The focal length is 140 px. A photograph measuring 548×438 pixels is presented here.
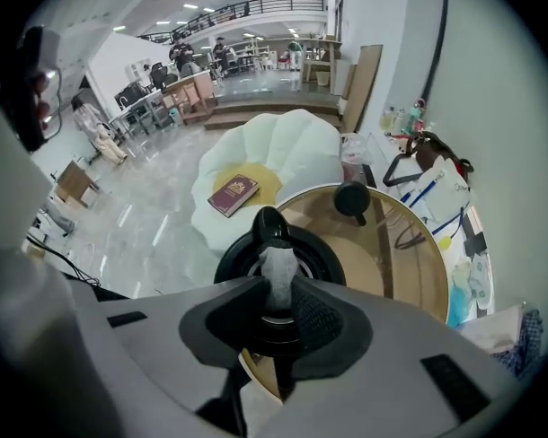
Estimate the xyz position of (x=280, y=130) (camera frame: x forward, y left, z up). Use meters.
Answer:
(0.684, -0.038, 0.500)

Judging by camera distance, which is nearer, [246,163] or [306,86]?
[246,163]

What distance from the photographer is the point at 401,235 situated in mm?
423

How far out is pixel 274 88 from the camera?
5.369ft

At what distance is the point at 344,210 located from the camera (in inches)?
12.41

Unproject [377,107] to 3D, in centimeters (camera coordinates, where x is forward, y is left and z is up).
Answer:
(67.4, -77.2, 82.0)

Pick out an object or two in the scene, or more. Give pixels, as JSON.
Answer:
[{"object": "round black teapot", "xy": [231, 263]}, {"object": "crinkled white tea bag", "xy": [276, 263]}]

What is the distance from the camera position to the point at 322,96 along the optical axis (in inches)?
55.74

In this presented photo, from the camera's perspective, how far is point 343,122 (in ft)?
4.404

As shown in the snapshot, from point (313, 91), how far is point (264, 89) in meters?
0.772

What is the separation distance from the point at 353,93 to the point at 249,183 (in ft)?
5.173

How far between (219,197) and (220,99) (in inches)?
87.31

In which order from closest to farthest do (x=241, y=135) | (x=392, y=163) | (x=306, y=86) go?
1. (x=392, y=163)
2. (x=241, y=135)
3. (x=306, y=86)

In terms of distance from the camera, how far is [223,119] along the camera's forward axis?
59.94 inches

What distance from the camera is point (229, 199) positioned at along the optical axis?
0.636 metres

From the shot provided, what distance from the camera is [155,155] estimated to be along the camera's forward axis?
1.490 meters

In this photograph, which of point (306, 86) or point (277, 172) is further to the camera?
point (306, 86)

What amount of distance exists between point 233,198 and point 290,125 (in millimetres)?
499
